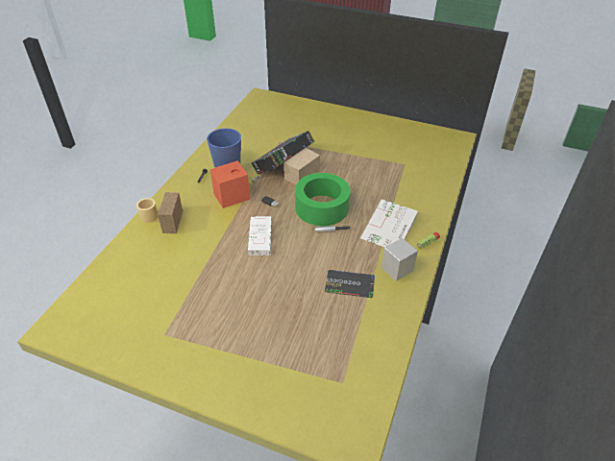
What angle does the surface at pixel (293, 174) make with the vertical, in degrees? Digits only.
0

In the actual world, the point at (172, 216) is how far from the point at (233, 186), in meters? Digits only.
0.140

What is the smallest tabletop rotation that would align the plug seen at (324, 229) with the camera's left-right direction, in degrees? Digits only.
6

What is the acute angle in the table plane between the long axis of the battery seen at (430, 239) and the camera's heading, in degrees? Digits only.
53

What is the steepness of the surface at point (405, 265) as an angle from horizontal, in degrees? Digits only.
90

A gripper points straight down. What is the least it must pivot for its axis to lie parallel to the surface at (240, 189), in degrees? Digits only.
0

